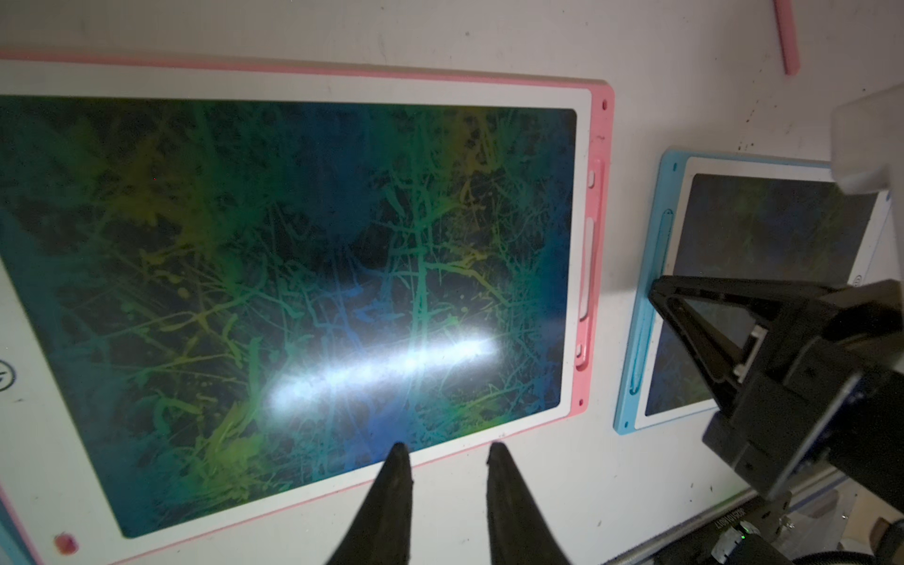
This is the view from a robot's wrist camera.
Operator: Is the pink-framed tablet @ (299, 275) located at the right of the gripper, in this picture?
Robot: No
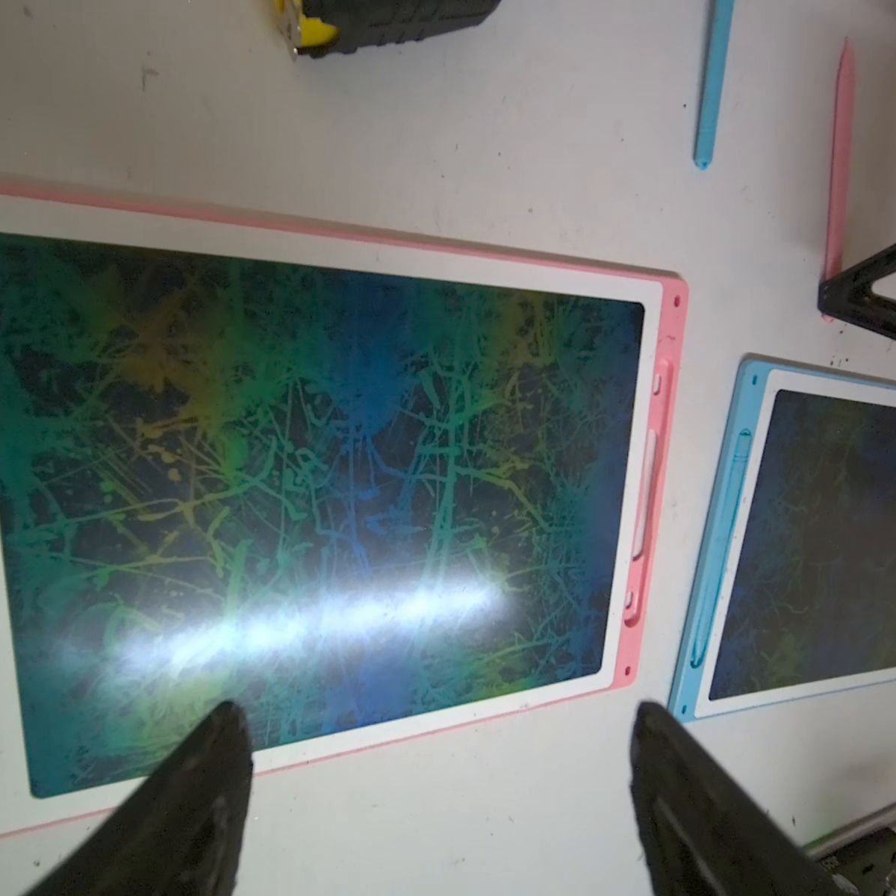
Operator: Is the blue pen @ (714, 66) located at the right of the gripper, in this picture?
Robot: Yes
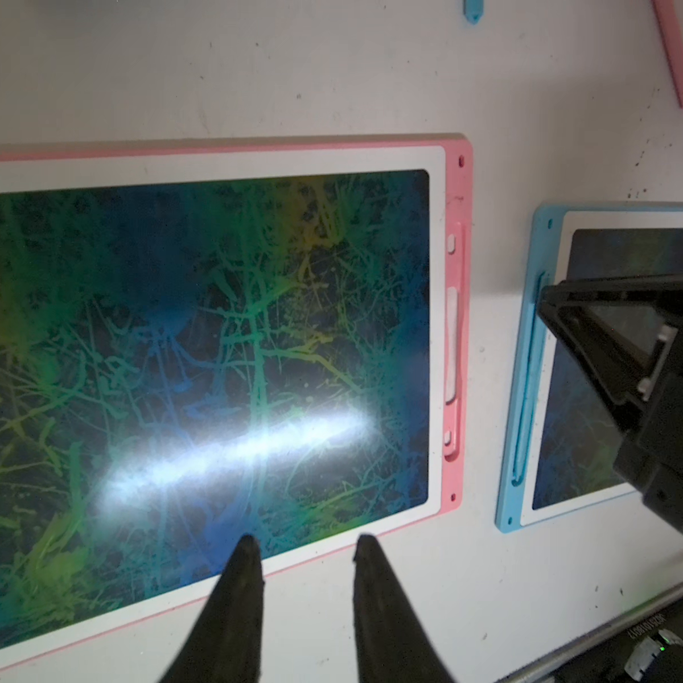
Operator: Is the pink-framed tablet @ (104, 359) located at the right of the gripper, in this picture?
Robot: No
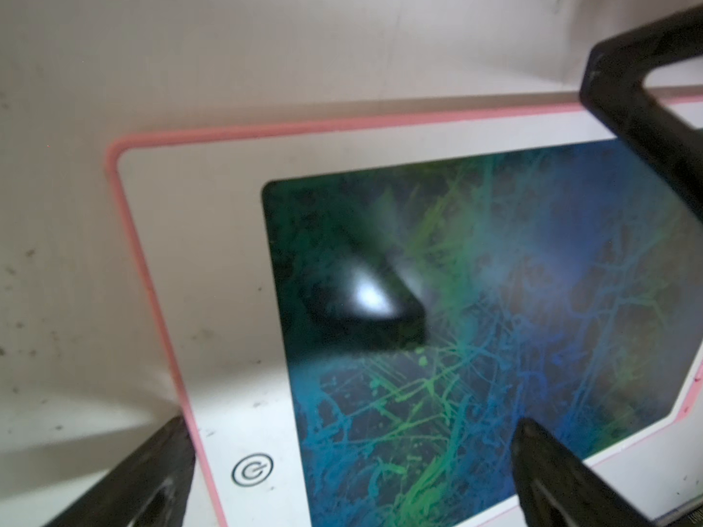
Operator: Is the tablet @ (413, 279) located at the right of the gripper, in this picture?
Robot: Yes
